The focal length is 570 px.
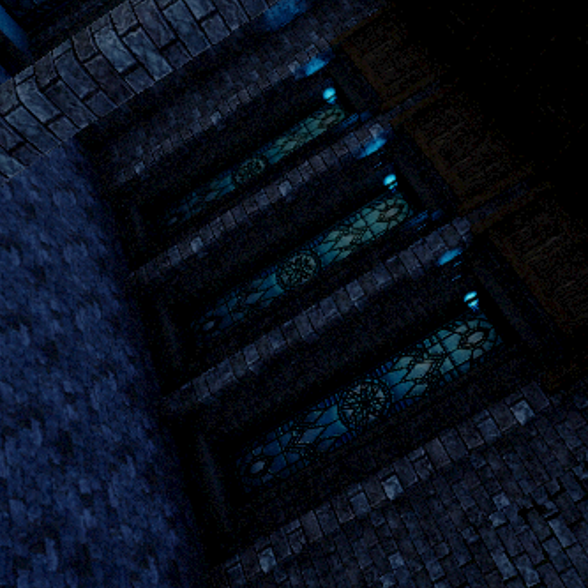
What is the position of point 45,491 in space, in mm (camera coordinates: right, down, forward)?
(-2579, 2155, 6317)

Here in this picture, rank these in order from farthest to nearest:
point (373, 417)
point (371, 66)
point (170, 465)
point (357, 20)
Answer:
point (357, 20) > point (371, 66) > point (170, 465) > point (373, 417)

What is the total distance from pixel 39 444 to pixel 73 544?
122cm

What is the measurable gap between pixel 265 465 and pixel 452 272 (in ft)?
13.6

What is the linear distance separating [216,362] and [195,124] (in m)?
5.79

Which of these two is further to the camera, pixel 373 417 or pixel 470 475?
pixel 373 417

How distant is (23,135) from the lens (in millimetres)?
5726

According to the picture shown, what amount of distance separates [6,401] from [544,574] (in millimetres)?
6306

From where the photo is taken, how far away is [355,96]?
1150 centimetres

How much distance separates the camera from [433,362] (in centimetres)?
819

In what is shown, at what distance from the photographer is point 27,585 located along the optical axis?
5.36m

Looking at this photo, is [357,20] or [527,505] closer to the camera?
[527,505]

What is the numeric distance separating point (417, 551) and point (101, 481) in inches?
157

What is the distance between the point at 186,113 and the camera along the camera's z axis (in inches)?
538

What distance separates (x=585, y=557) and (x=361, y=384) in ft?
13.2

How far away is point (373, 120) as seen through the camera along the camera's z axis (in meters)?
10.7

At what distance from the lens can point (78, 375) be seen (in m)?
8.26

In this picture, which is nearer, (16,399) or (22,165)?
(22,165)

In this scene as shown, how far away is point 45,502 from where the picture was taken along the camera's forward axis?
621 centimetres

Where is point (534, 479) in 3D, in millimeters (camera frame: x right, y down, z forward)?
(2923, 2256, 6238)

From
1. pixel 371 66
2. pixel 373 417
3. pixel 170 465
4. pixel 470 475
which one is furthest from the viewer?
pixel 371 66

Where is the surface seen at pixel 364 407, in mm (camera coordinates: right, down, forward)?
(1105, 1740, 8336)

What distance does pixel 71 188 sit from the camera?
12148 mm
